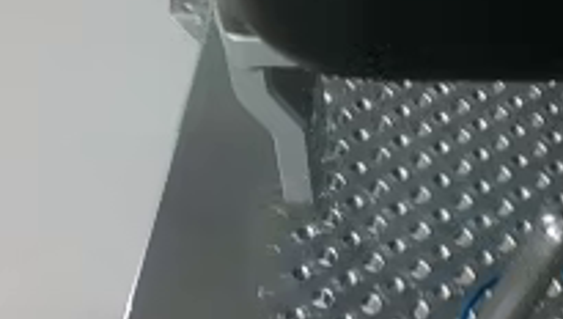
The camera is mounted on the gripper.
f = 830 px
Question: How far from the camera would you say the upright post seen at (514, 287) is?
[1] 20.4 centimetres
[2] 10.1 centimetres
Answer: [1]

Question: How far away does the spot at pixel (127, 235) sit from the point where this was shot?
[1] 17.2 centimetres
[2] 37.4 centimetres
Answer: [2]

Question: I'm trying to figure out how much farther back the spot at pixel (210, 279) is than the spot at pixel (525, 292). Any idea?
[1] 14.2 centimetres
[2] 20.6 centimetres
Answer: [1]

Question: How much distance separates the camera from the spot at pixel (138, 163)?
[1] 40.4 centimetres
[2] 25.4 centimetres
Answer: [1]

